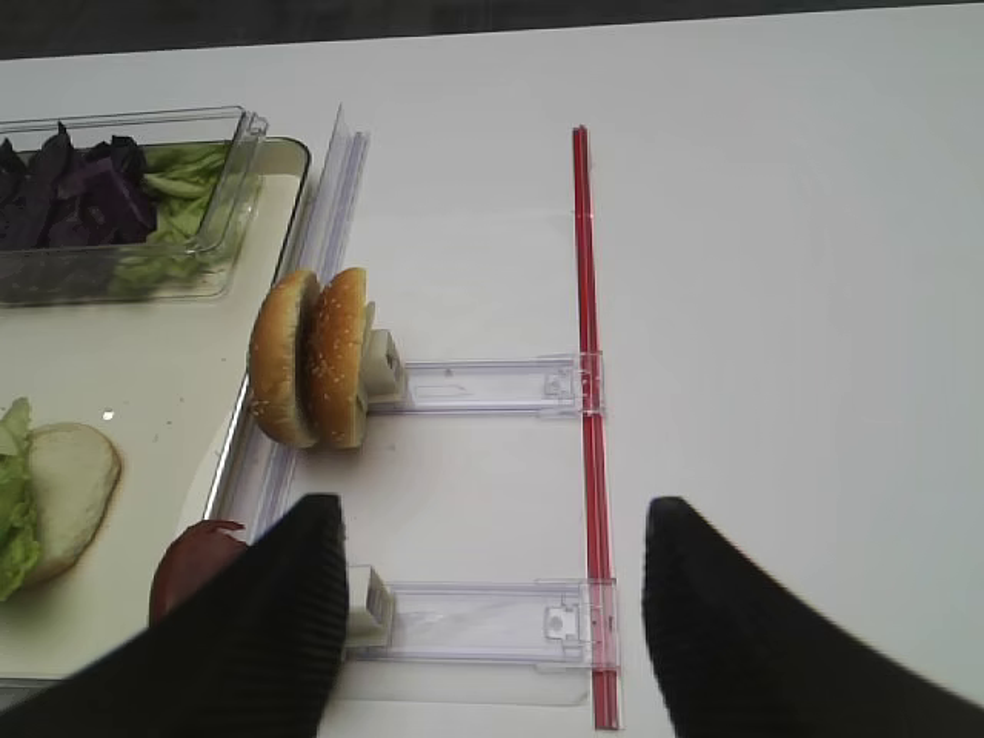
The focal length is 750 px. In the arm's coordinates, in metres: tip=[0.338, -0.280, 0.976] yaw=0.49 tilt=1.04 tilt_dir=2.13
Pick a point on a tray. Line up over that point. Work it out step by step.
Tray: at (148, 372)
Spot straight below the gripper: below the image
Gap right in the image ≈ -0.229 m
Gap up in the image ≈ 0.210 m
Image right, in the arm's axes = (cos(yaw), sin(yaw)) = (cos(0.49), sin(0.49)) = (0.882, 0.471)
Image up, in the arm's axes = (-sin(yaw), cos(yaw)) = (-0.471, 0.882)
Move = gap right × image right + gap up × image up = -0.229 × (0.882, 0.471) + 0.210 × (-0.471, 0.882) = (-0.301, 0.077) m
New position = tip + move = (0.338, -0.280) + (-0.301, 0.077) = (0.037, -0.203) m
Distance to move = √((-0.301)² + 0.077²) = 0.311 m
Lined up before the move (within 0.02 m)? 0.311 ≥ 0.02, so no
